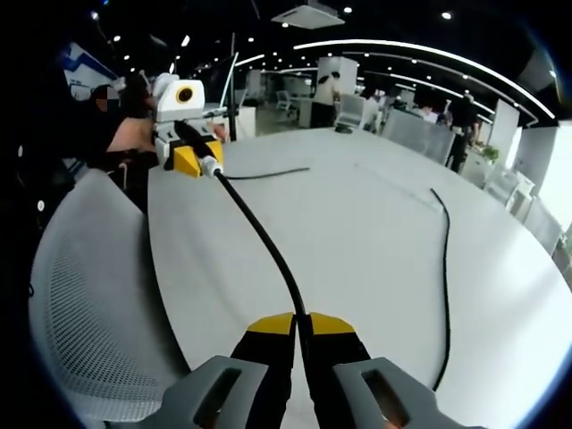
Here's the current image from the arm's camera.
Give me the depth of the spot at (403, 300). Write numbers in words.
Two hundred sixteen millimetres
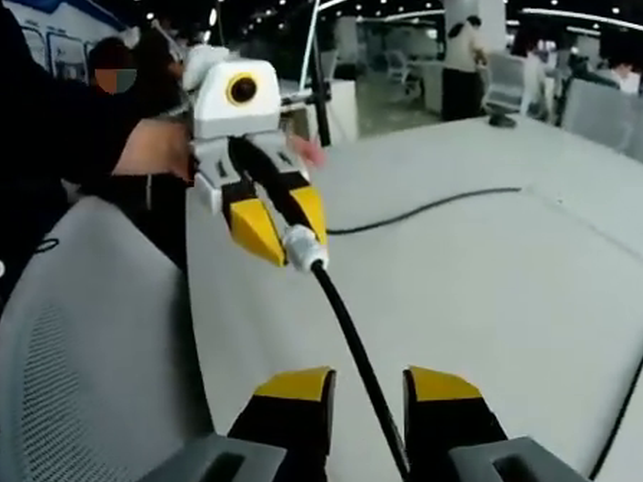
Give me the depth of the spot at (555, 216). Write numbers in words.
Three hundred ninety-five millimetres
